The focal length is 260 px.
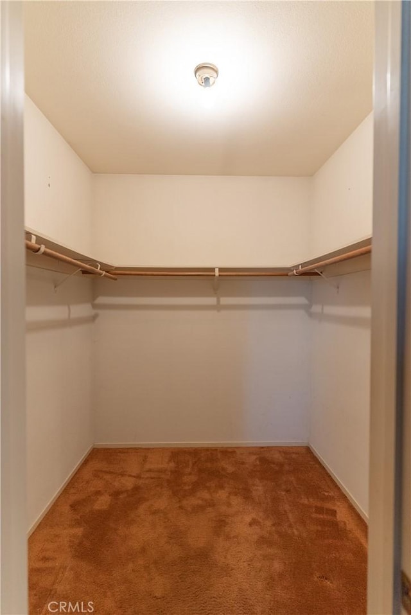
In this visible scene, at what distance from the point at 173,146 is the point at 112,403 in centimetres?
236

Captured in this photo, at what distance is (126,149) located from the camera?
83.5 inches

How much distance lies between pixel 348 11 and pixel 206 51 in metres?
0.61

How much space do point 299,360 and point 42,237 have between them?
2.37 metres

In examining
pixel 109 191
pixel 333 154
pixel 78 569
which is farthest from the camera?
pixel 109 191

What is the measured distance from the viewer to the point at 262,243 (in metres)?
2.63

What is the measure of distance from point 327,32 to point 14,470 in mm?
1938

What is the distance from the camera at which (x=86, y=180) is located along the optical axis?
242 centimetres

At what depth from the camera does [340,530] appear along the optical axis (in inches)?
65.0

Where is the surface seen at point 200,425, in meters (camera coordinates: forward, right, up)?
(2.62, -0.05, -1.17)

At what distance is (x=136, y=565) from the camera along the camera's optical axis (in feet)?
4.67

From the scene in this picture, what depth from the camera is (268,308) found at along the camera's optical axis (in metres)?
2.64

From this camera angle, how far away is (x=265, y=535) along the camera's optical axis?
1.61 m

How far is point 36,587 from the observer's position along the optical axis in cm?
131

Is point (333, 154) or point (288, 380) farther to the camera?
point (288, 380)

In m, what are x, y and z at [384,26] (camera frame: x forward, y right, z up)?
(0.51, 0.35, 0.55)

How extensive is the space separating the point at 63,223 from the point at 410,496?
7.69ft

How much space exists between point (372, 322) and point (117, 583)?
176cm

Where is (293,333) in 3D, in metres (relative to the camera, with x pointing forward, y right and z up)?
(2.65, 0.88, -0.26)

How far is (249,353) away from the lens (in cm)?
264

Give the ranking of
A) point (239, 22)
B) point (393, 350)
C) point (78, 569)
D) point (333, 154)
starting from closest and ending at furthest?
1. point (393, 350)
2. point (239, 22)
3. point (78, 569)
4. point (333, 154)

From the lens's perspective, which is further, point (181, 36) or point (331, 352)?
point (331, 352)

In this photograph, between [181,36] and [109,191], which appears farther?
[109,191]
